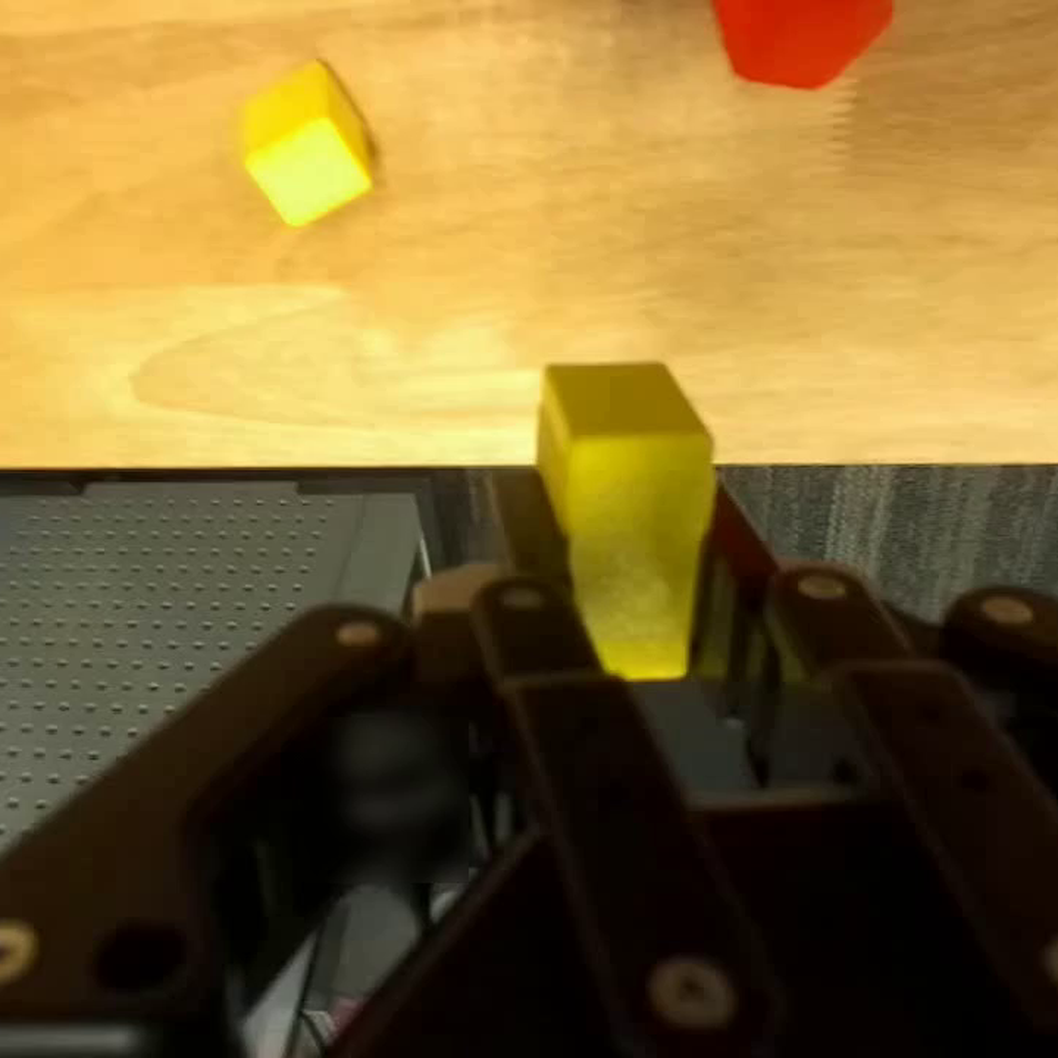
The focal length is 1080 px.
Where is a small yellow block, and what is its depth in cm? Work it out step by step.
Location: (301, 127)
Edge pixels: (268, 88), (342, 203)
Size in pixels = √((342 − 268)² + (203 − 88)²) = 137 px
True size ≈ 3.8 cm
Depth = focal length × true size ÷ size in pixels = 1080 × 3.8 ÷ 137 = 30.0 cm
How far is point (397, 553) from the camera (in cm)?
98.9
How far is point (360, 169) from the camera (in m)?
0.291
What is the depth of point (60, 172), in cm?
33.3
